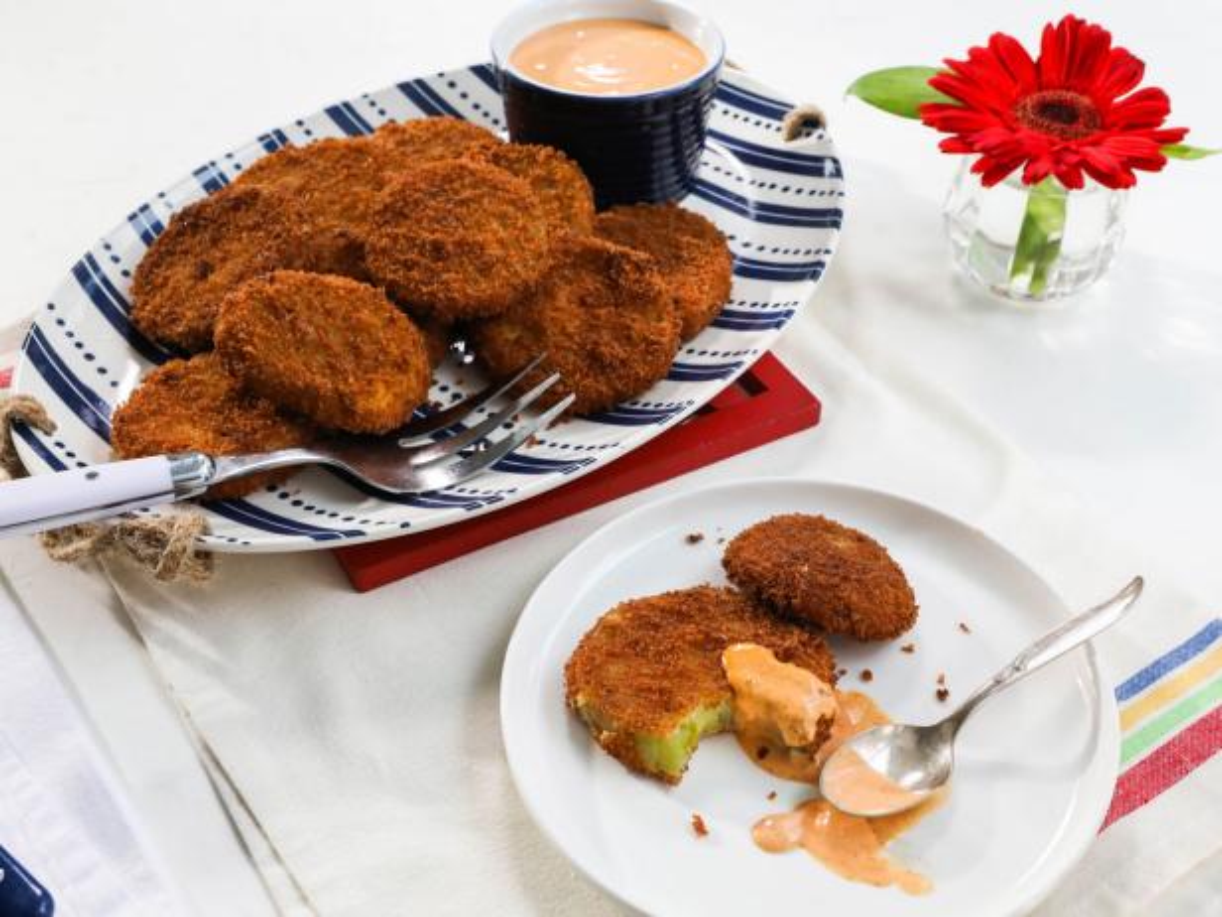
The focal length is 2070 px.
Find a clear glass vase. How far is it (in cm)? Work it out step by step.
Location: (1032, 235)
Opposite edges: (947, 229), (1119, 243)
Apparent size = √((1119 − 947)² + (243 − 229)²) = 173 px
Actual size ≈ 7.6 cm
Distance = focal length × actual size ÷ apparent size = 2070 × 7.6 ÷ 173 = 90.9 cm
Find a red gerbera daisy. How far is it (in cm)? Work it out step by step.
Location: (1054, 110)
Opposite edges: (921, 106), (1187, 130)
Apparent size = √((1187 − 921)² + (130 − 106)²) = 267 px
Actual size ≈ 11.3 cm
Distance = focal length × actual size ÷ apparent size = 2070 × 11.3 ÷ 267 = 87.6 cm
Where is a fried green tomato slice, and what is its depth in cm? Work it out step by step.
Location: (673, 671)
Opposite edges: (578, 715), (796, 624)
Apparent size = √((796 − 578)² + (715 − 624)²) = 236 px
Actual size ≈ 8.1 cm
Distance = focal length × actual size ÷ apparent size = 2070 × 8.1 ÷ 236 = 71.0 cm
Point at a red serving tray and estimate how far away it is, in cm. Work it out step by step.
Location: (611, 481)
Opposite edges: (350, 580), (810, 393)
Apparent size = √((810 − 350)² + (580 − 393)²) = 497 px
Actual size ≈ 19.7 cm
Distance = focal length × actual size ÷ apparent size = 2070 × 19.7 ÷ 497 = 82.1 cm
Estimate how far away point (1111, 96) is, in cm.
88.1
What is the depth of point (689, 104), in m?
0.890
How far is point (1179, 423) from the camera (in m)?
0.863
